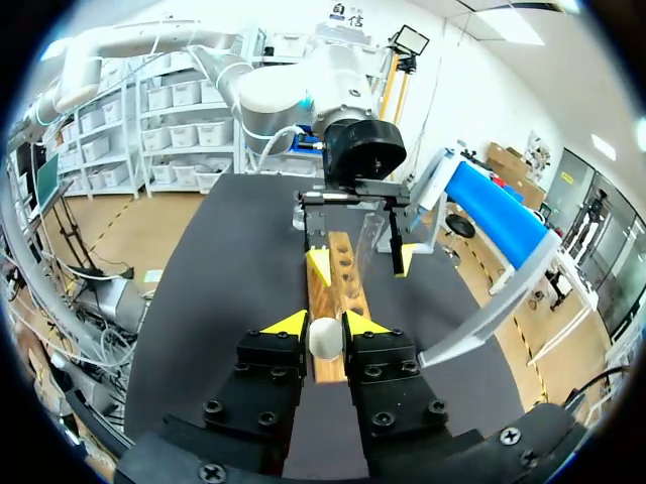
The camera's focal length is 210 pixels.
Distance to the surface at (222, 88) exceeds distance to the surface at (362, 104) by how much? Around 0.102m deeper.
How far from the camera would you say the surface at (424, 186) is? Roughly 0.399m from the viewpoint.
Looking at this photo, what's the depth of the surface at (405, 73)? It's roughly 1.468m from the lens.
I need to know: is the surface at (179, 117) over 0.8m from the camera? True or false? True.
